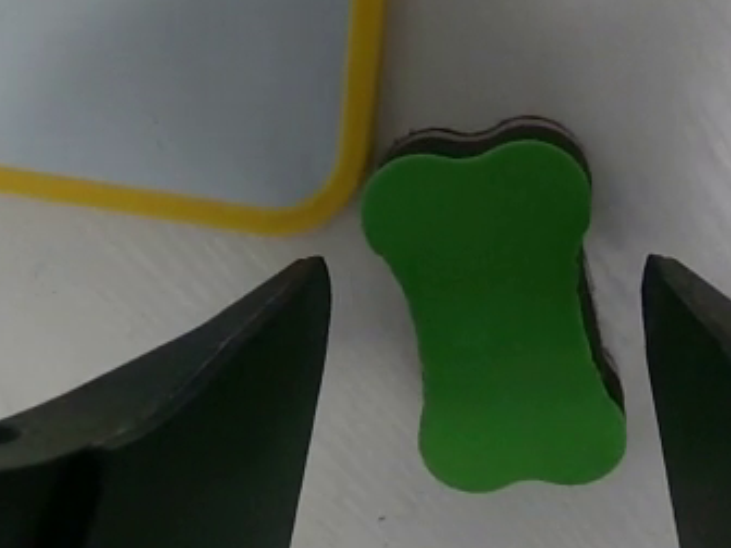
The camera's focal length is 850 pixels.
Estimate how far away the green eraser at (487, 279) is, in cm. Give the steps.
Real span ~ 7.4 cm
Opposite edges: (465, 133), (518, 481)
Apparent span = sqrt((518 - 465)**2 + (481 - 133)**2) = 352 px
Distance = focal length * real span / apparent span = 850 * 7.4 / 352 = 17.9 cm
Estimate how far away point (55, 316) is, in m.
0.181
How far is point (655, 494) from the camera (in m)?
0.194
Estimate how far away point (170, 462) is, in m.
0.077
